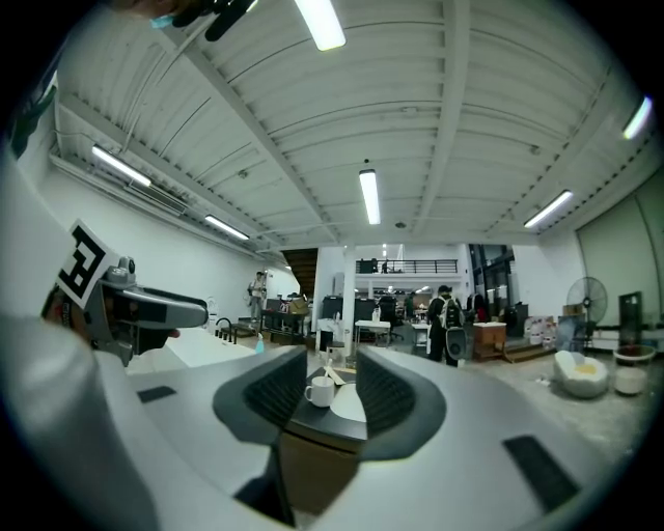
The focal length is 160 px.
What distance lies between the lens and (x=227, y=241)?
402.3 centimetres

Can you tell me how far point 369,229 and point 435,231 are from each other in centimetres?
156.8

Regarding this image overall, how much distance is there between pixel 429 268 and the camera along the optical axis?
4.955 m

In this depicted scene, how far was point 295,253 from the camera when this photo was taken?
4.802 meters

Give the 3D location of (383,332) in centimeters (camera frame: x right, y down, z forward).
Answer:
(107.7, 138.9, 311.4)

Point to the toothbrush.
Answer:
(326, 372)

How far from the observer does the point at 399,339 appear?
3.734 meters

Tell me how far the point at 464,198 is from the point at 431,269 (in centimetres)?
337.9

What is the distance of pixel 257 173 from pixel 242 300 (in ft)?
13.673

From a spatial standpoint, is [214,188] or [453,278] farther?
[453,278]

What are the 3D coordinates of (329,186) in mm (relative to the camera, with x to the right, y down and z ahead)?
(-52, -1252, 2253)

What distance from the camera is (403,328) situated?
3866mm

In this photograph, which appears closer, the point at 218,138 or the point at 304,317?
the point at 218,138

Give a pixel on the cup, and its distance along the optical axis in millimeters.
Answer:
(319,391), 461 millimeters

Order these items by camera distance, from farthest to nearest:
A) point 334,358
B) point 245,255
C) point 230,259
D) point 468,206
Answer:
point 245,255 > point 230,259 > point 334,358 > point 468,206

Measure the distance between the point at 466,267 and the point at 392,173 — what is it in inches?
193.96

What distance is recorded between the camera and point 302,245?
420.0 cm

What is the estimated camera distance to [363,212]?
289.1 centimetres

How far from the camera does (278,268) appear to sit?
204.14 inches
